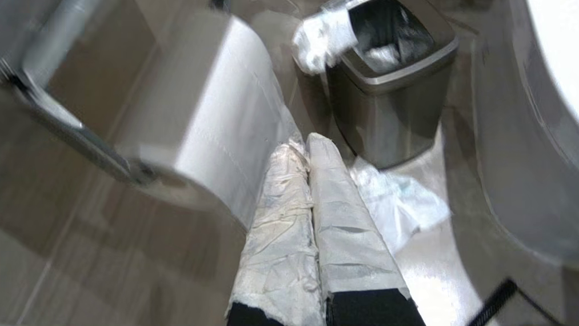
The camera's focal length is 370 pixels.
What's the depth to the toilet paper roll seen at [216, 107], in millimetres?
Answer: 204 millimetres
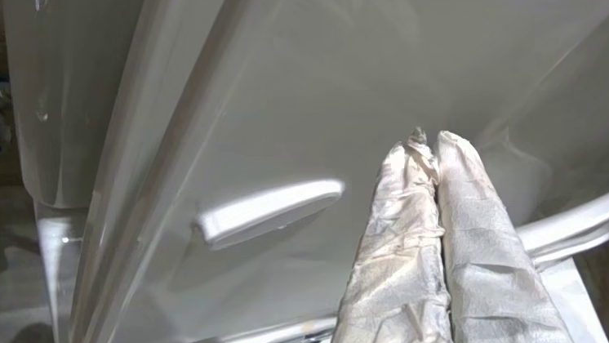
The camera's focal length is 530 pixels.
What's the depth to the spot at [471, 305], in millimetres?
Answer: 83 millimetres
